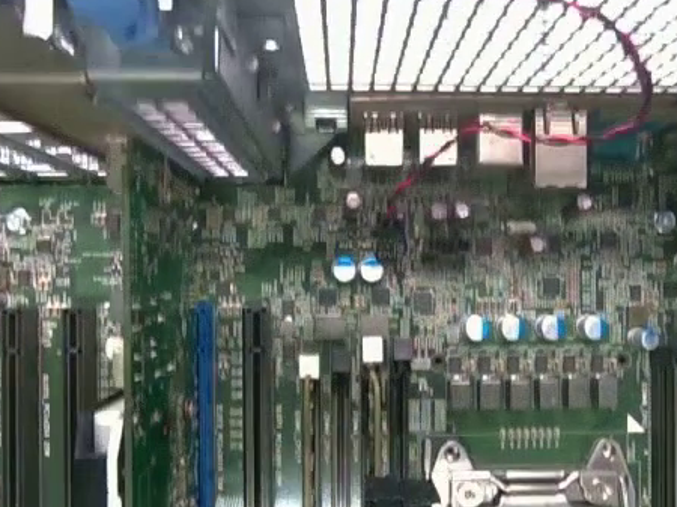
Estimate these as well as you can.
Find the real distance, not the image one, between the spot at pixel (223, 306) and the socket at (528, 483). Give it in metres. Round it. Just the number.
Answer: 0.12
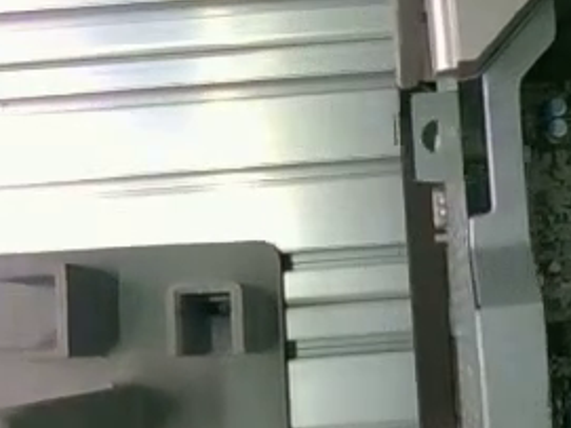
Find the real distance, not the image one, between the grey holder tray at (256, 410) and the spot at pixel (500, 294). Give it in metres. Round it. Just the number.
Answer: 0.19
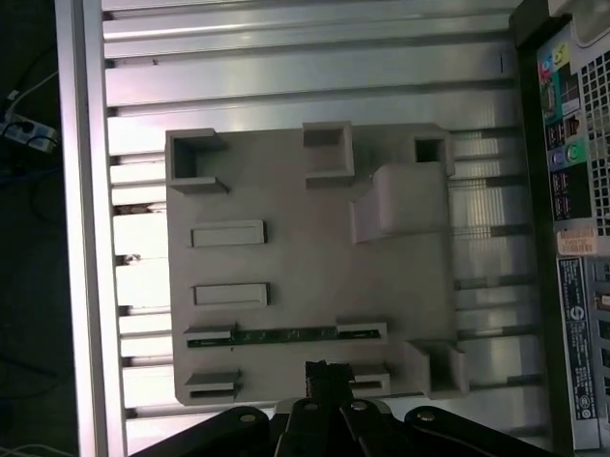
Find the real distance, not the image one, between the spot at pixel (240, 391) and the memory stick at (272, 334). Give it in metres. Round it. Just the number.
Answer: 0.05
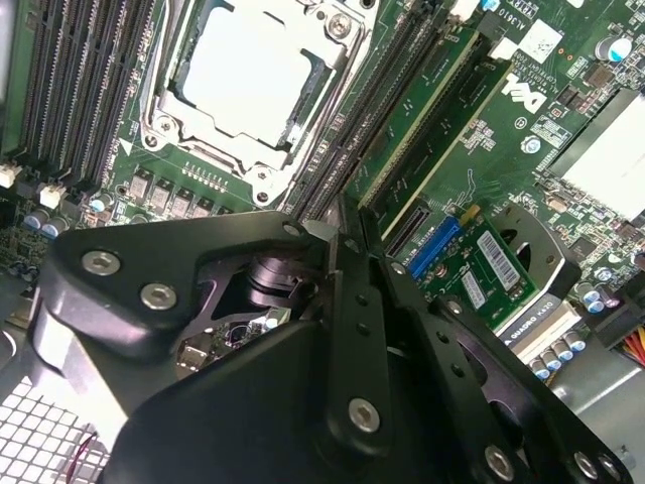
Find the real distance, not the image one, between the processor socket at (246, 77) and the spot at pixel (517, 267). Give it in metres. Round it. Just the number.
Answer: 0.13
